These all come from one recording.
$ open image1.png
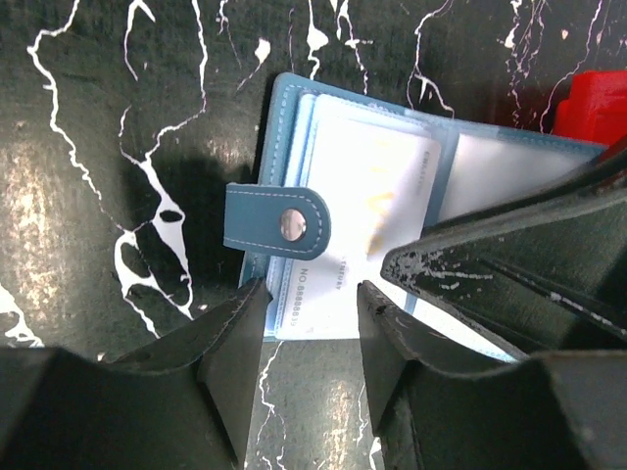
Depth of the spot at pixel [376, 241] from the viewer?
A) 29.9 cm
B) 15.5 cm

B) 15.5 cm

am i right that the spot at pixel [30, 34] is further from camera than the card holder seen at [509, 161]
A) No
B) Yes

A) No

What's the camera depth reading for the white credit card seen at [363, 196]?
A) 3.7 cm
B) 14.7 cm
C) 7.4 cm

B) 14.7 cm

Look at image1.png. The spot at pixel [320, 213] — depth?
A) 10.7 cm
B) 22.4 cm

A) 10.7 cm

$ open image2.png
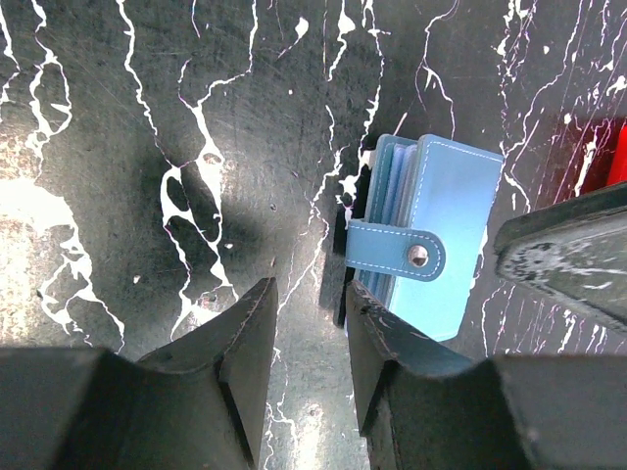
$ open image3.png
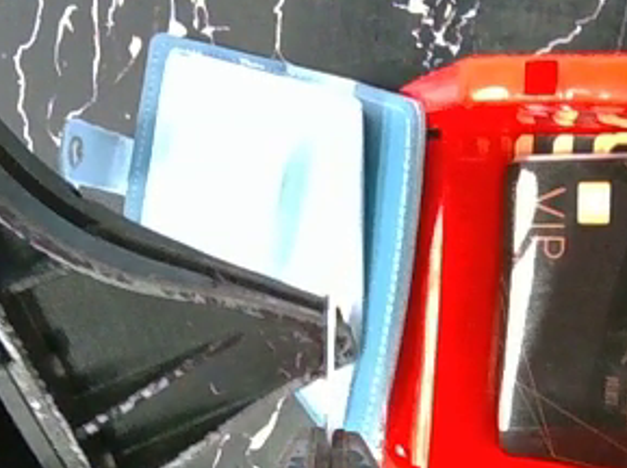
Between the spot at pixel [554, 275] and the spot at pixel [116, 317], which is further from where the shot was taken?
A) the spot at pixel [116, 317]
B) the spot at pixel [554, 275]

B) the spot at pixel [554, 275]

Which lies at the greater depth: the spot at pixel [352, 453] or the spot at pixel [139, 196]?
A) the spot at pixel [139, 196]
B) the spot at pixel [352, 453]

A) the spot at pixel [139, 196]

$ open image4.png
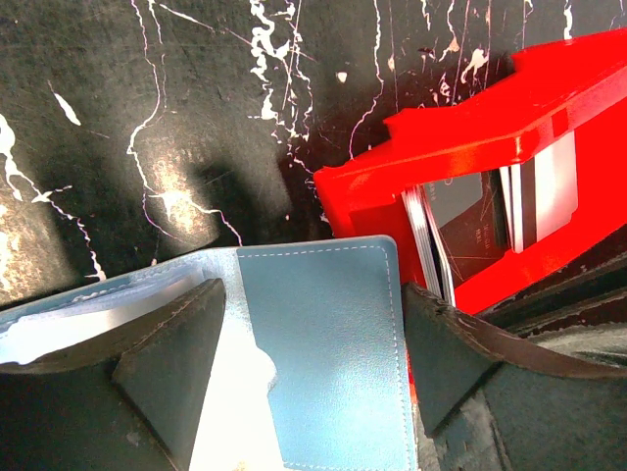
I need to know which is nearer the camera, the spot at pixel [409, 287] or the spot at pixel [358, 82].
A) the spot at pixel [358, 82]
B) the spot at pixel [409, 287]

B) the spot at pixel [409, 287]

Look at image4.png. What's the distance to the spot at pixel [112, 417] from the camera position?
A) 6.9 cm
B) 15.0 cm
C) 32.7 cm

A) 6.9 cm

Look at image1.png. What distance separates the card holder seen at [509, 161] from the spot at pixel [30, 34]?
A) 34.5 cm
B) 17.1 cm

B) 17.1 cm

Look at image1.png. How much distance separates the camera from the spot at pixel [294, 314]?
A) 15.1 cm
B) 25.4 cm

A) 15.1 cm

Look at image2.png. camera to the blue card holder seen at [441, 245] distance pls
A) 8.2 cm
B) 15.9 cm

B) 15.9 cm

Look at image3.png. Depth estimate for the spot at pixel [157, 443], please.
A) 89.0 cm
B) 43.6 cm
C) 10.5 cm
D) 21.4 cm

D) 21.4 cm

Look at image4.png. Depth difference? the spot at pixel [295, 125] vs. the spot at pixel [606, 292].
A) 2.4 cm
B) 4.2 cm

B) 4.2 cm

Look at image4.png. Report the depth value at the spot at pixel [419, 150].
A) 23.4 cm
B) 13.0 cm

B) 13.0 cm

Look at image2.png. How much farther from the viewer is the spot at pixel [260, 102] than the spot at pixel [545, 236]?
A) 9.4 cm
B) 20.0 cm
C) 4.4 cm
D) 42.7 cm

C) 4.4 cm

